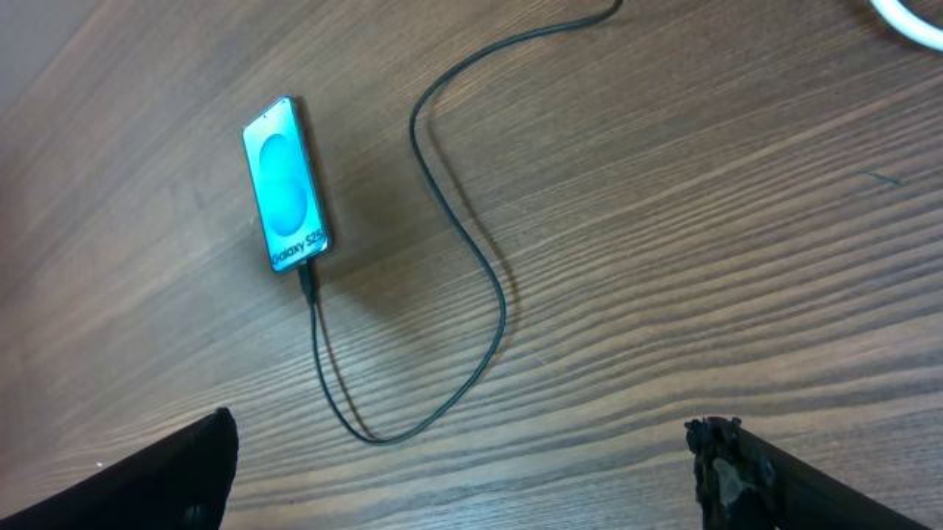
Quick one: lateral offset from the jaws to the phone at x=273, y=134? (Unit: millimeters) 174 mm to the left
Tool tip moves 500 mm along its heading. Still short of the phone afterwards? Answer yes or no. No
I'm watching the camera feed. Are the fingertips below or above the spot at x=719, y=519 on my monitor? Above
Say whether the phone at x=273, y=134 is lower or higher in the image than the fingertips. Higher
